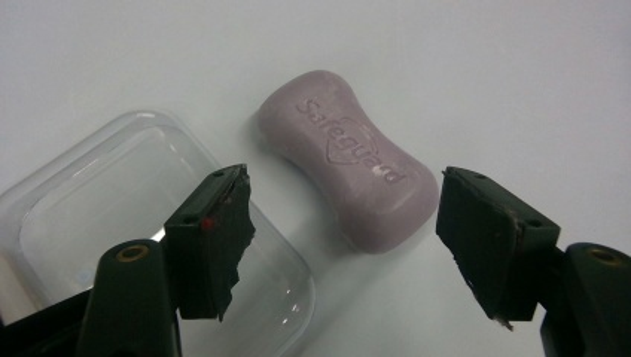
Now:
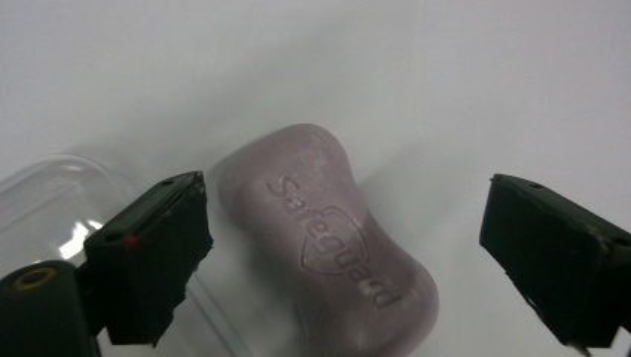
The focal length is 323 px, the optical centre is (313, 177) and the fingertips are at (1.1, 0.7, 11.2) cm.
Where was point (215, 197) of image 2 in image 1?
[255, 125]
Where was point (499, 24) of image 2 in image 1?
out of view
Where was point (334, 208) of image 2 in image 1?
[347, 118]
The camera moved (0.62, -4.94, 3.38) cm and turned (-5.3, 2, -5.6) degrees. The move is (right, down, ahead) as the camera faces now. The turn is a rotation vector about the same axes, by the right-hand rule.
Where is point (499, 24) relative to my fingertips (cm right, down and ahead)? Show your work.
Match in image 1: out of view, so can't triangulate
Depth by eye ≈ 17.7 cm
Right of the camera ≈ 10.3 cm
Down from the camera ≈ -8.5 cm
From the fingertips = (right, down, depth) - fingertips = (10.3, -8.5, 17.7) - (1.1, 0.7, 11.2) = (9.2, -9.2, 6.5) cm
If I closed now, would that point be between the fingertips? no
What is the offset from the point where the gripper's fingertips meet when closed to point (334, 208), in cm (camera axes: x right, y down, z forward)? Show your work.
Match in image 1: (347, 118)
Lens distortion: small
Without the rotation = (347, 118) rotated by (5.3, -2, 5.6) degrees = (343, 90)
Disparity in y = 90 - 208 = -118 px
Pixels from centre = 90 - 177 = -87 px
Depth = (focal length × move down - pixels from centre × move ahead) / disparity = (323 × (-4.94) - (-87) × 3.38) / (-118) = (-1595.62 - (-294.06)) / (-118) = -1301.56 / (-118) = 11.0 cm
Right of the camera = (x - centre x) × depth / focal length = (334 - 313) × 11.0 / 323 = 0.7 cm
Down from the camera = (y - centre y) × depth / focal length = (208 - 177) × 11.0 / 323 = 1.1 cm
From the fingertips = (right, down, depth) - fingertips = (0.7, 1.1, 11.0) - (1.1, 0.7, 11.2) = (-0.4, 0.4, -0.2) cm
If I closed now, would that point be between the fingertips? yes
